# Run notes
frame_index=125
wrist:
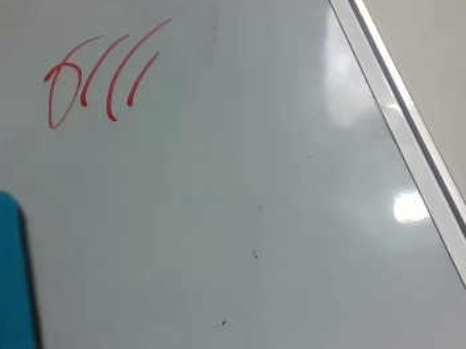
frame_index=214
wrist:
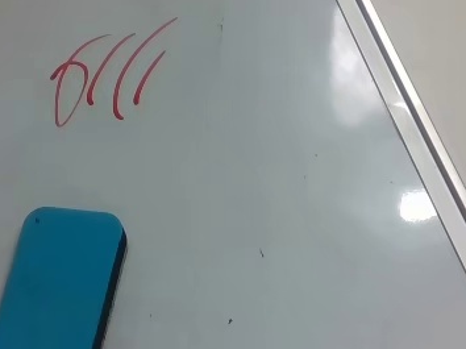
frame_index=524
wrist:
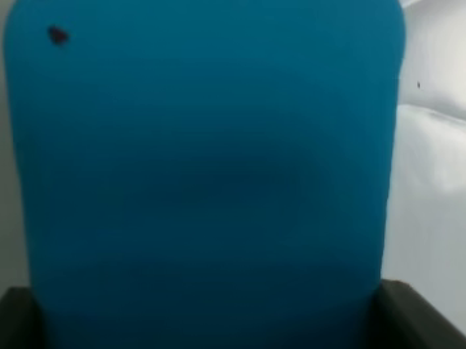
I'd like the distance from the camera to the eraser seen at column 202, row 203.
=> 4.5 inches
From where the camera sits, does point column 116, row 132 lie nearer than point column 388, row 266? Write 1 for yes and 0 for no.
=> 1
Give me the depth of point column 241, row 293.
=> 4.7 inches
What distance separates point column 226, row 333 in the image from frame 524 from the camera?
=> 4.8 inches
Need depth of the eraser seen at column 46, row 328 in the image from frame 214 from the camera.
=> 14.6 inches
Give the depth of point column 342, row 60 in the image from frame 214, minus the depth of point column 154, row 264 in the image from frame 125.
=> 2.8 inches
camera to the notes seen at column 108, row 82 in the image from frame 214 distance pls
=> 18.6 inches
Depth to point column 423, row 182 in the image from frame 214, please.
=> 16.3 inches
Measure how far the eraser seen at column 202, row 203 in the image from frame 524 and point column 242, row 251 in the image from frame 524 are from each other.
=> 0.4 inches
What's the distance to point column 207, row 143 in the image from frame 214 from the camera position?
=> 17.3 inches
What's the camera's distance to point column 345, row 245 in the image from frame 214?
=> 15.5 inches
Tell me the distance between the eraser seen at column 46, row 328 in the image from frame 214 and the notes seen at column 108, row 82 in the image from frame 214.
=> 6.5 inches
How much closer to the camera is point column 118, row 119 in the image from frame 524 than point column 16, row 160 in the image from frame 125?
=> 13.1 inches
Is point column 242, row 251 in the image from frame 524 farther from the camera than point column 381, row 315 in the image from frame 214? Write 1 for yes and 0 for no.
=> 0
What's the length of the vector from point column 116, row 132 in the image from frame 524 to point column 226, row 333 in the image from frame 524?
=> 1.4 inches
